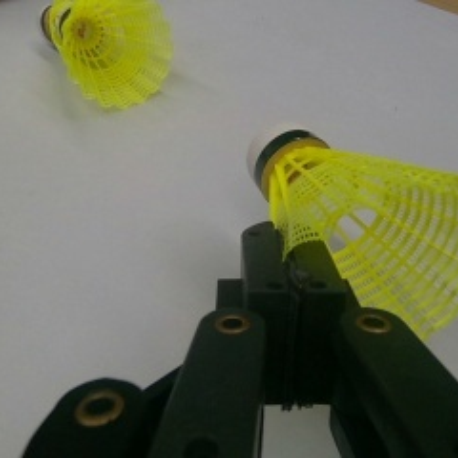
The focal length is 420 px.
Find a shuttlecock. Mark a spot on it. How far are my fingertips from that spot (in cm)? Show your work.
Where the fingertips would meet: at (274, 253), depth ≈ 11.2 cm
Shuttlecock: at (109, 33), depth ≈ 25.8 cm
Ahead = object depth − fingertip depth = 25.8 − 11.2 = 14.6 cm
Right of the fingertips ≈ -9.1 cm
Down from the fingertips ≈ -12.9 cm
Total distance = √(ahead² + right² + down²) = √(14.6² + (-9.1)² + (-12.9)²) = 21.5 cm
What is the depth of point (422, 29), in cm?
33.3
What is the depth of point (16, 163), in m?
0.21
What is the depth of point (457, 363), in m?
0.15
